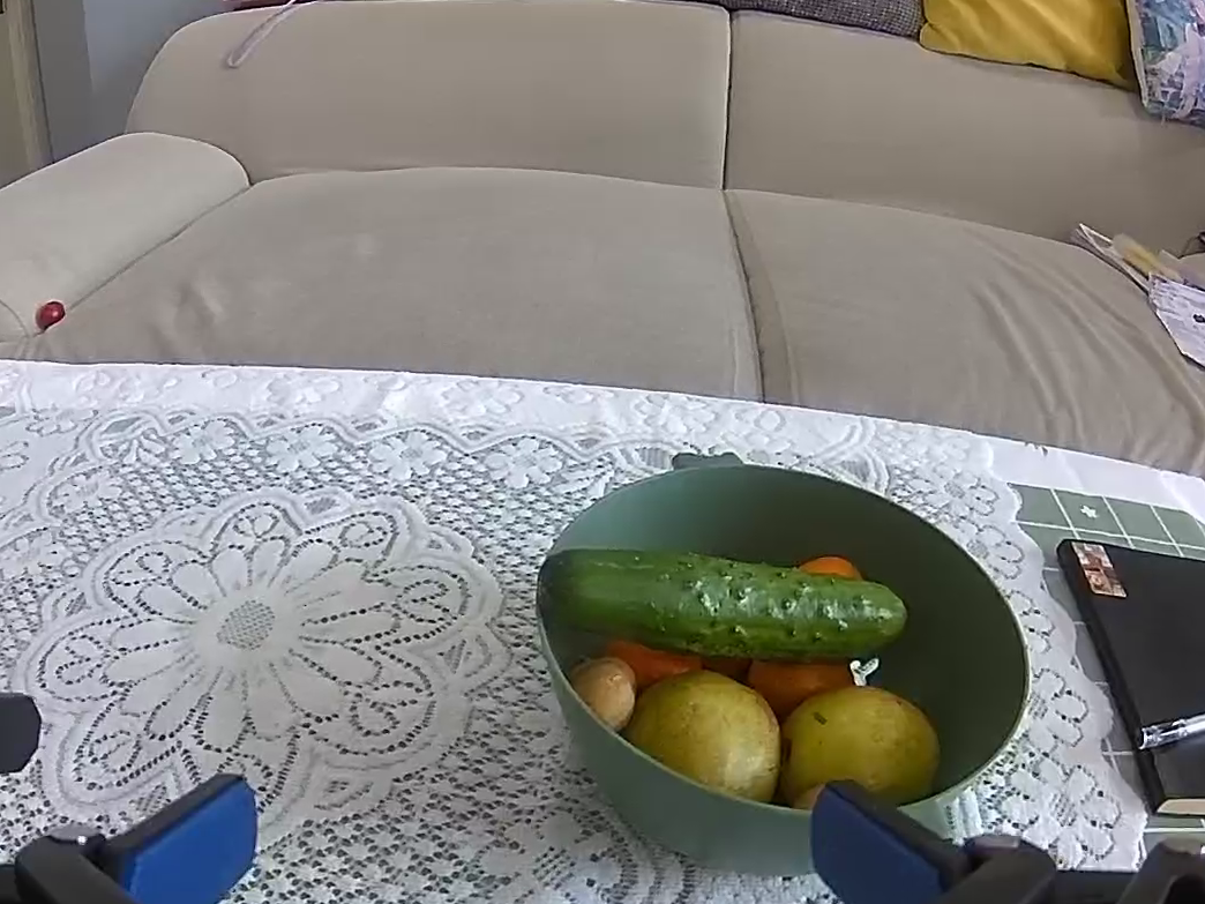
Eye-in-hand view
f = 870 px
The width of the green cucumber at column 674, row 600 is 3.6cm.
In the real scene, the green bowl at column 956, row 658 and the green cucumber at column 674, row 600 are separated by 14.0cm, point to point.
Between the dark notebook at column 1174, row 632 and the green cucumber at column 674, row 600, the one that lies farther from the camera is the dark notebook.
